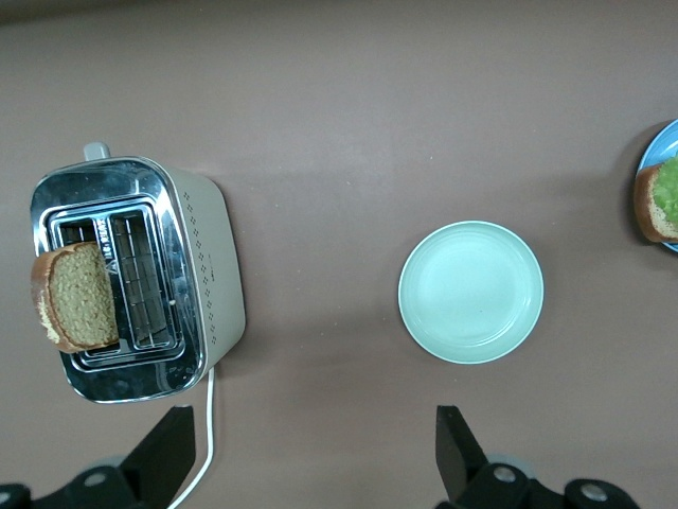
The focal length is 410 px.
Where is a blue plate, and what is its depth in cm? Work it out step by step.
Position in the image: (471, 281)
Endpoints: (398, 292), (542, 292)
Size in pixels = 542 − 398 = 144 px
True size ≈ 19.8 cm
Distance from the camera = focal length × true size ÷ size in pixels = 410 × 19.8 ÷ 144 = 56.4 cm
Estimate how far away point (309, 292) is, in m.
0.591
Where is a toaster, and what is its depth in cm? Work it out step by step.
Position in the image: (156, 220)
Endpoints: (114, 157), (167, 394)
Size in pixels = √((167 − 114)² + (394 − 157)²) = 243 px
True size ≈ 24.4 cm
Distance from the camera = focal length × true size ÷ size in pixels = 410 × 24.4 ÷ 243 = 41.2 cm
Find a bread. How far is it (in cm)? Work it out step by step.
Position in the image: (71, 291)
Endpoints: (61, 248), (86, 349)
Size in pixels = √((86 − 61)² + (349 − 248)²) = 104 px
True size ≈ 10.0 cm
Distance from the camera = focal length × true size ÷ size in pixels = 410 × 10.0 ÷ 104 = 39.4 cm
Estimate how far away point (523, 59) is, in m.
0.556
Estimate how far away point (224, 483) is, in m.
0.619
